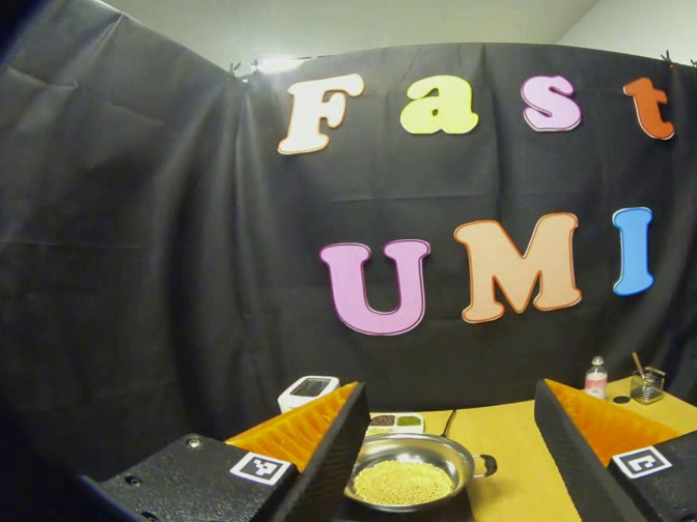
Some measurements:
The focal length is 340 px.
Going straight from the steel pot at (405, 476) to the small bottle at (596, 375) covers 22 inches.
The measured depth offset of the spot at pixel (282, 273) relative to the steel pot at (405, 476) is 18 inches.
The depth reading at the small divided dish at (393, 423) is 32 inches.
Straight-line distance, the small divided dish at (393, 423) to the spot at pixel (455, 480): 15 inches.
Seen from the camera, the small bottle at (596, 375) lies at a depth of 24 inches.
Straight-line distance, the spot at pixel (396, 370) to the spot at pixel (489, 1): 81 inches.
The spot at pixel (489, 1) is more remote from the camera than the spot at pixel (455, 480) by 27 inches.
